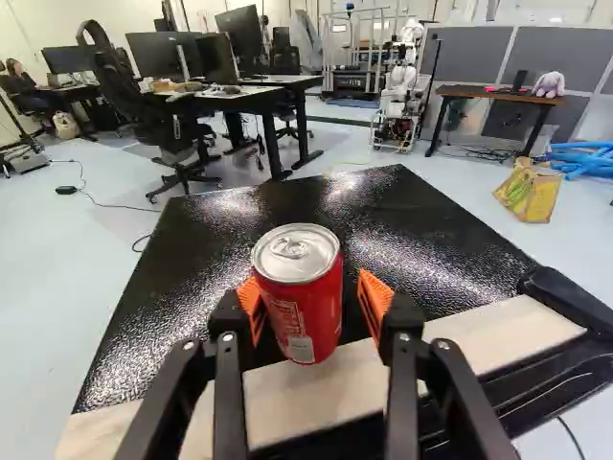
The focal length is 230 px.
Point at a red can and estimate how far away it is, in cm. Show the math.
Pixel: (311, 321)
Opposite edges: (259, 294), (342, 294)
Apparent span = 342 − 259 = 83 px
Real span ≈ 5.3 cm
Depth = focal length × real span / apparent span = 230 × 5.3 / 83 = 14.7 cm
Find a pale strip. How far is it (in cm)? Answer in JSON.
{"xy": [489, 340], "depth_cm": 19.6}
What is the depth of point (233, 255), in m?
0.301
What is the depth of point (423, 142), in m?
3.010
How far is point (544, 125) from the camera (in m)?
2.268
